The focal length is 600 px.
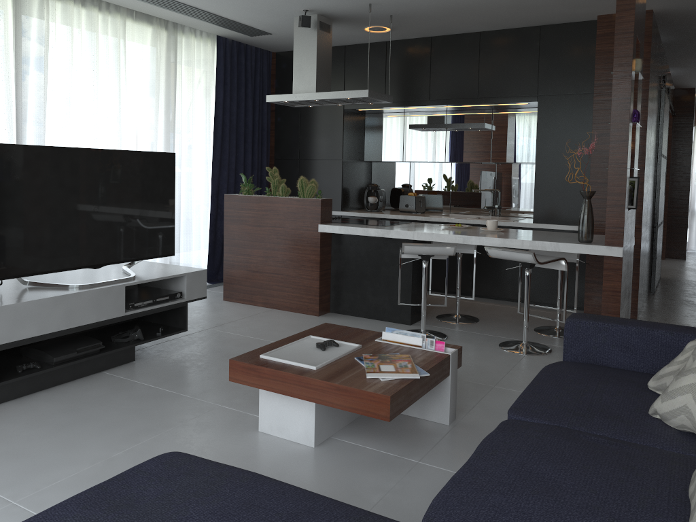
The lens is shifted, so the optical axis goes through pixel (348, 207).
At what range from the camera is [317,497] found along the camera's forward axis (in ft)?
5.32

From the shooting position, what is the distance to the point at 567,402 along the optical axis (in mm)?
2331

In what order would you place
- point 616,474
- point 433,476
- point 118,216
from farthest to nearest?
point 118,216 → point 433,476 → point 616,474

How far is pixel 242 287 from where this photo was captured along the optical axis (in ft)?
17.4

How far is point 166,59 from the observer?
571 centimetres

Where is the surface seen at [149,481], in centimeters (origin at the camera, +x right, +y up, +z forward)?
(-56, -78, 171)

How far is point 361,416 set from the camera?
2915mm

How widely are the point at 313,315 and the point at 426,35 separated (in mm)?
2948

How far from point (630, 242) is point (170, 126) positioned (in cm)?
410

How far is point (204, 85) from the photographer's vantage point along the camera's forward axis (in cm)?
612

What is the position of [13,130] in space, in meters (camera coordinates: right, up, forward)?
(-2.49, 0.57, 4.47)

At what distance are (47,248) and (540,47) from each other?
434 cm

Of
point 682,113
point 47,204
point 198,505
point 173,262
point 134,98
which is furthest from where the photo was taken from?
point 682,113

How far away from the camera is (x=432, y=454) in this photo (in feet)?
8.34

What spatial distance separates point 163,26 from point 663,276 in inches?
252

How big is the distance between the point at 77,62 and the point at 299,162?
263 centimetres

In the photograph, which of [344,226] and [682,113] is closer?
[344,226]

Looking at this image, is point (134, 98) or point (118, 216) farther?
point (134, 98)

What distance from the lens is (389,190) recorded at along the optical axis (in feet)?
23.0

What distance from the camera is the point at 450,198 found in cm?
662

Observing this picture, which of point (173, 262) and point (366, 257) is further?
point (173, 262)

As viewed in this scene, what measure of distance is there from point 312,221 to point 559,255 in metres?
1.92

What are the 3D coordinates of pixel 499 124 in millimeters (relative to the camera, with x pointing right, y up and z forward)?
(1548, 850, 6117)
